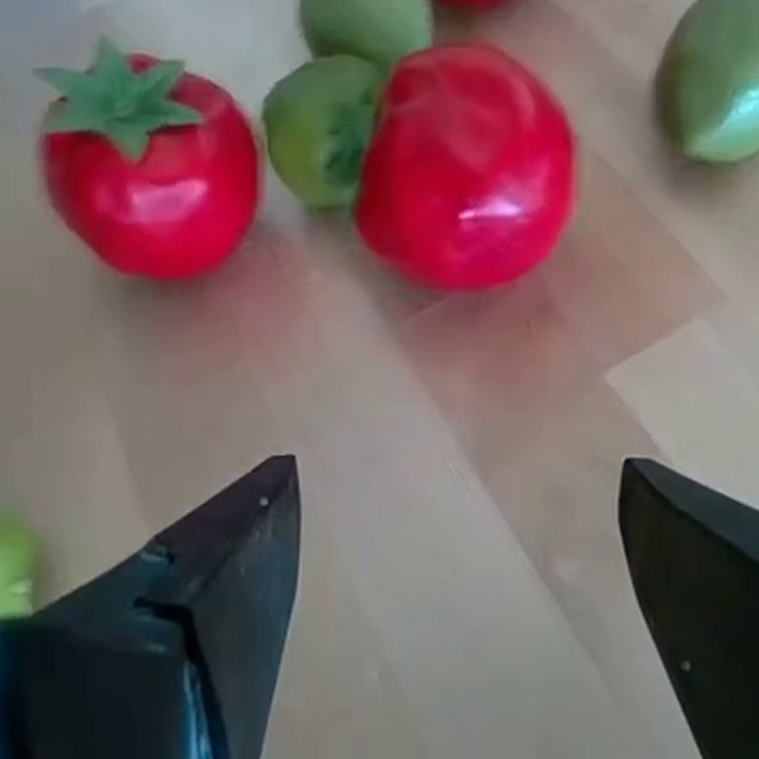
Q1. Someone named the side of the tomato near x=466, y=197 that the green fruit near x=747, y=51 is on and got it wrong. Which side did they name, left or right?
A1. Left

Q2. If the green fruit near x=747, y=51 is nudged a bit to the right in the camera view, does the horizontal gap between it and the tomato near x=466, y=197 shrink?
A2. No

